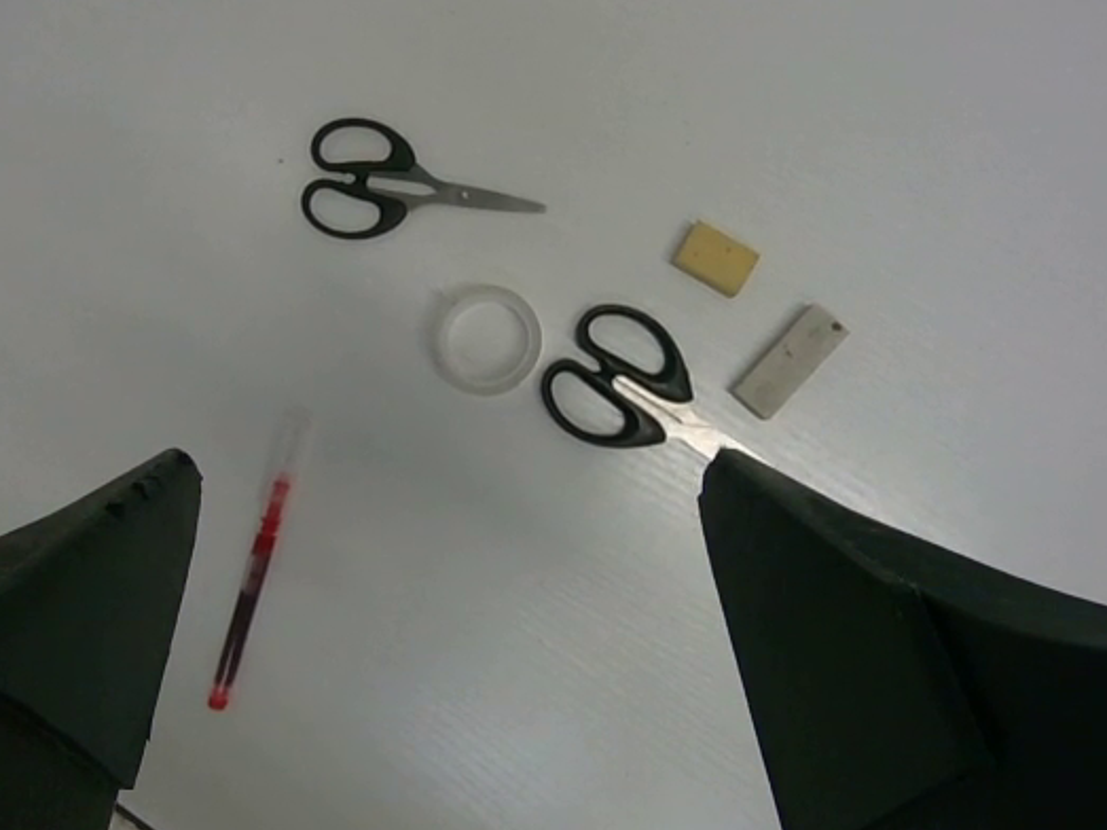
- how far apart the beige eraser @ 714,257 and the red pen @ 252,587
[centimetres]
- Somewhere around 26.1 cm.
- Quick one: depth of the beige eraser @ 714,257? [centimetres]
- Close to 37.2 cm.
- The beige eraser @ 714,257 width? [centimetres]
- Around 3.4 cm, I'd say.
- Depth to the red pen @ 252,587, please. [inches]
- That's 15.3 in.
